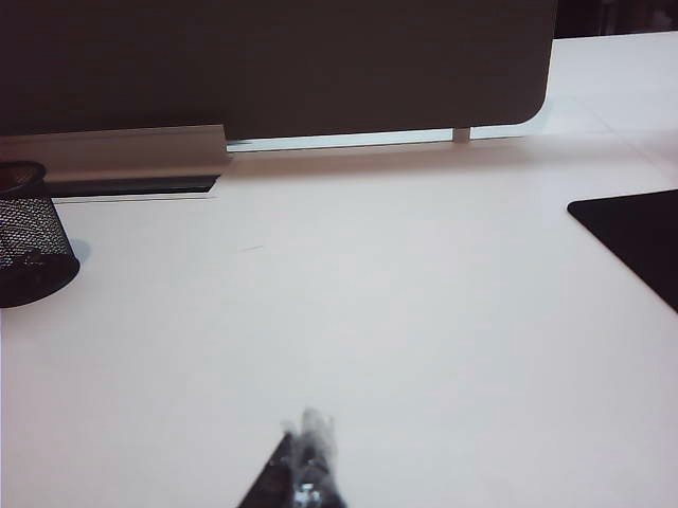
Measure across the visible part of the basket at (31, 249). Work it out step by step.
Real span ≈ 11.5 cm
Edges: (40, 164), (40, 298)
Span in the image = 298 - 164 = 134 px
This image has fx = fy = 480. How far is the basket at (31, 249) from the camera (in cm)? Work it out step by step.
Distance from the camera = focal length · real span / span in the image = 480 · 11.5 / 134 = 41.2 cm
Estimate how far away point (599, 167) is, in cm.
55.8
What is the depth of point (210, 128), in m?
0.64
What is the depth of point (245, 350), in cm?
33.8
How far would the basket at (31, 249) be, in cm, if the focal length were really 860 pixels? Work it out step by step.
Distance from the camera = focal length · real span / span in the image = 860 · 11.5 / 134 = 73.8 cm
